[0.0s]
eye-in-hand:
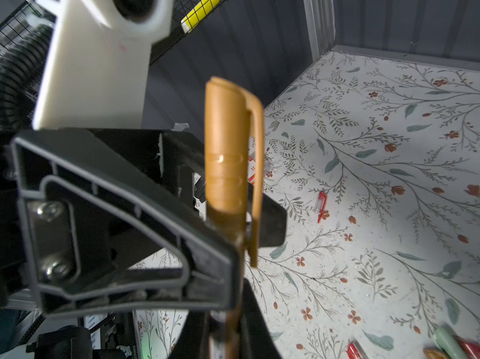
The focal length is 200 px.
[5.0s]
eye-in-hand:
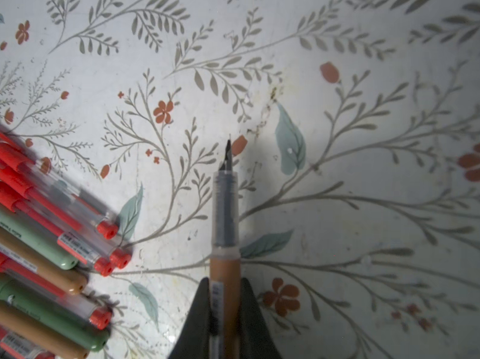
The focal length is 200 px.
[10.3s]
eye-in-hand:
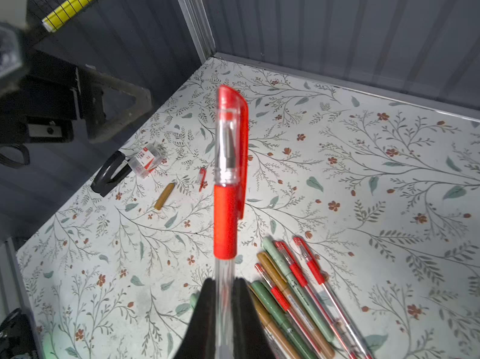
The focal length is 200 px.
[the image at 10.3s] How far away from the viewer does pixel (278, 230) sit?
13.1 inches, roughly.
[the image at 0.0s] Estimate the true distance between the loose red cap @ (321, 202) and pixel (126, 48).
Just about 12.9 inches.
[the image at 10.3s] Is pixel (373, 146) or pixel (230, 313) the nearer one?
It's pixel (230, 313).
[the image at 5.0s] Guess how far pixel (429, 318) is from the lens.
Looks like 3.2 inches.
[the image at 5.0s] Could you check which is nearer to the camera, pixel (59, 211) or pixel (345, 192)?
Pixel (345, 192) is closer to the camera.
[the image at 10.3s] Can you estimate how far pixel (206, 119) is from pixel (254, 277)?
Estimated: 13.8 inches.
